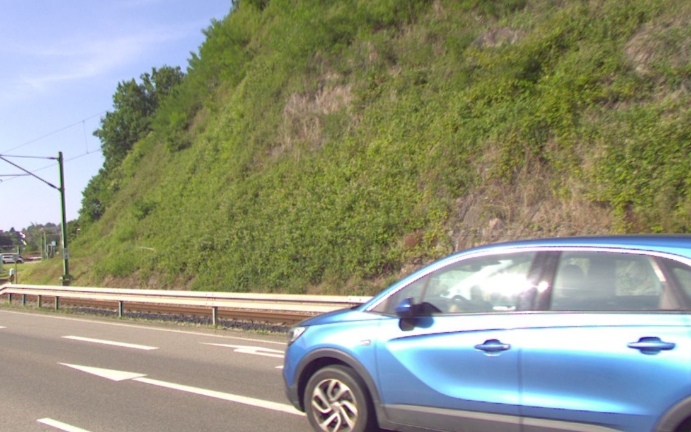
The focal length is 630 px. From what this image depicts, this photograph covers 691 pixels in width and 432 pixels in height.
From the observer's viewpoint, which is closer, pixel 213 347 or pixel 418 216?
pixel 213 347

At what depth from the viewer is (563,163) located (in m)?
16.9

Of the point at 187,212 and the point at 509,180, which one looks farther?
the point at 187,212

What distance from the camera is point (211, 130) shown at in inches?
1670

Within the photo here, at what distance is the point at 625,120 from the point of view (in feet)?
54.7

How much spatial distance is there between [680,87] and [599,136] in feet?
6.34

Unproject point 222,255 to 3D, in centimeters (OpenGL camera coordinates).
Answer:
(-480, -146, -2396)

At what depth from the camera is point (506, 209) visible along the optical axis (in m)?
16.8

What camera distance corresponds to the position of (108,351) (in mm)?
10318

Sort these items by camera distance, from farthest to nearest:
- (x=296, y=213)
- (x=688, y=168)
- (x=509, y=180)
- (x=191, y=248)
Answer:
(x=191, y=248) → (x=296, y=213) → (x=509, y=180) → (x=688, y=168)

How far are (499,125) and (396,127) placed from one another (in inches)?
156

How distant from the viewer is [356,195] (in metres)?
20.8

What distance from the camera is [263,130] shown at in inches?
1249

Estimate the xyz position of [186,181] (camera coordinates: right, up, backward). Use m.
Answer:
(-9.49, 2.01, -36.82)

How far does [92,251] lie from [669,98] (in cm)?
4008

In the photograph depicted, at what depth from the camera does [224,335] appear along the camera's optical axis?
12.5m

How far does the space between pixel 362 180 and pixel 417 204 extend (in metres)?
2.70

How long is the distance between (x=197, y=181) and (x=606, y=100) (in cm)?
2386

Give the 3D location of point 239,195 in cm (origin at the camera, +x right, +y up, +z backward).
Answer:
(-452, 88, -2656)

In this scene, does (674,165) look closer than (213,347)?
No

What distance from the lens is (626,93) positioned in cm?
1706

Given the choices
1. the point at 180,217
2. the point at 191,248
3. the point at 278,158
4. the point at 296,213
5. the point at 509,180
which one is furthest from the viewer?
the point at 180,217

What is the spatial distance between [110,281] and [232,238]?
937cm
